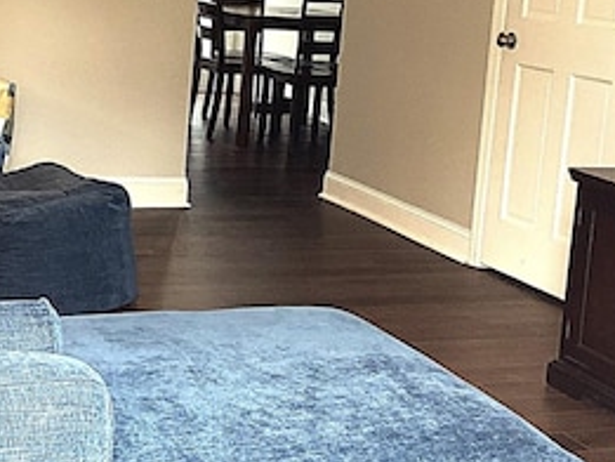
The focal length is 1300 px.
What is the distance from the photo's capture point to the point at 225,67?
8078 mm

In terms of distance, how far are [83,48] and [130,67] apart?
0.75 ft

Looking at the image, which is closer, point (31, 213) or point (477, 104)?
point (31, 213)

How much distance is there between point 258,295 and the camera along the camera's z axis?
4460 millimetres

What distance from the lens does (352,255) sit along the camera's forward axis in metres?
5.14

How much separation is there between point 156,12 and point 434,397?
3804 millimetres

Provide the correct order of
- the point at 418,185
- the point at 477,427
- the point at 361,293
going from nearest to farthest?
the point at 477,427 < the point at 361,293 < the point at 418,185

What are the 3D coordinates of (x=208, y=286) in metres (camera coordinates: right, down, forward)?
(-0.34, 0.19, 4.52)

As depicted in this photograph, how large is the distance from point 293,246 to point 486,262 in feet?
2.47

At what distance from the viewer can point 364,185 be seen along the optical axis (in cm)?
591

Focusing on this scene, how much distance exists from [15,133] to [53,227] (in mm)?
1697

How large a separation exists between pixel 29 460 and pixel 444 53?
4066mm

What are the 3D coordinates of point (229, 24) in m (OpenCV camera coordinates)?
(-0.47, -1.24, 7.78)

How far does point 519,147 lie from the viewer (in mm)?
4896

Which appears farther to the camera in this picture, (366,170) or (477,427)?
(366,170)

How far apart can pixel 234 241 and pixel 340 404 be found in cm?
320

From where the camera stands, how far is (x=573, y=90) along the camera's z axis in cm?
459

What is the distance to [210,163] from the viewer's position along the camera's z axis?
6.87m

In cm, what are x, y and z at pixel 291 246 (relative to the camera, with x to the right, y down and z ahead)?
(-7, 6, 520)

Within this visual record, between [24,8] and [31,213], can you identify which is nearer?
[31,213]

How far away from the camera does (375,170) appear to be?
583cm

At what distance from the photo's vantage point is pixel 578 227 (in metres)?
3.77

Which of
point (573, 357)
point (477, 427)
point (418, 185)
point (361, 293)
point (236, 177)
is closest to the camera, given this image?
point (477, 427)
